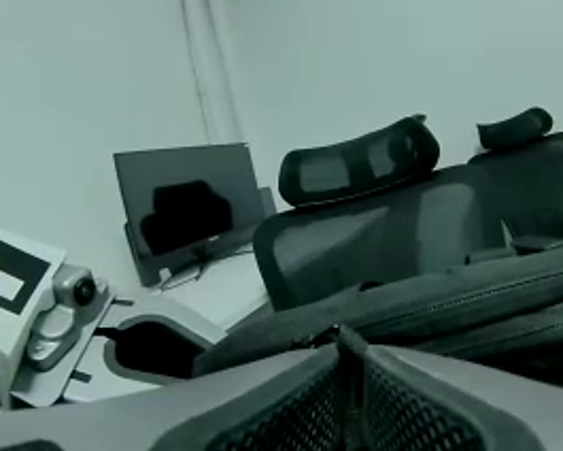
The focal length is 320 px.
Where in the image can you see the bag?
(517,298)

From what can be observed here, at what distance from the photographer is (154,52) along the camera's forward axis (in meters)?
1.404

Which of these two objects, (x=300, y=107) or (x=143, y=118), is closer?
(x=143, y=118)

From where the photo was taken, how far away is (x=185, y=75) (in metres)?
1.551

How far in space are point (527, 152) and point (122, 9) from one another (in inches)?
76.63

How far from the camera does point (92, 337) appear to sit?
0.199 m

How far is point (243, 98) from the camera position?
5.862 feet

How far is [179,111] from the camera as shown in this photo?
149.5 cm

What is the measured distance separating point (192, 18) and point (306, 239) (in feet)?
5.056

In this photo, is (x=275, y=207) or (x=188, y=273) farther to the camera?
(x=275, y=207)

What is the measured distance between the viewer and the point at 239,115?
5.766 feet

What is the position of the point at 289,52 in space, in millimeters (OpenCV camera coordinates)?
(19, -945, 1623)

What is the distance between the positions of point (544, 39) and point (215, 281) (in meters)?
1.701

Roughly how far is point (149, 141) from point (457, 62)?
143.5 cm

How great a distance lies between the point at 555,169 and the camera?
3.386 feet

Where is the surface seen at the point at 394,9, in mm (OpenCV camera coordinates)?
(520, -1062, 1301)

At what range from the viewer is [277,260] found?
0.708m

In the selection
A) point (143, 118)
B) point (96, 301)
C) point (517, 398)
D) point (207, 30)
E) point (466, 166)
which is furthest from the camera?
point (207, 30)
